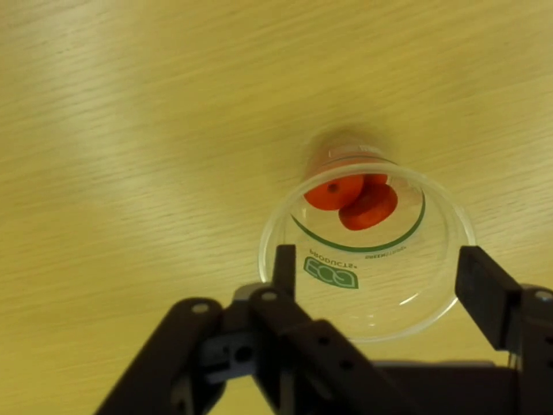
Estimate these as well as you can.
Relative to the camera, point x=33, y=357 sits at a depth of 39 cm.
Seen from the camera, point x=551, y=243 lies at a depth of 29 cm.
The camera sees point x=45, y=378 at a depth of 40 cm.
Point x=64, y=324 has a depth from the camera of 36 cm.
The vector from point x=506, y=248 to point x=22, y=37 has a length of 34 cm.
The photo places point x=96, y=30 at a depth of 25 cm.
Point x=22, y=37 lies at roughly 26 cm from the camera.
The actual distance between point x=551, y=243 and point x=96, y=30 is close to 33 cm.
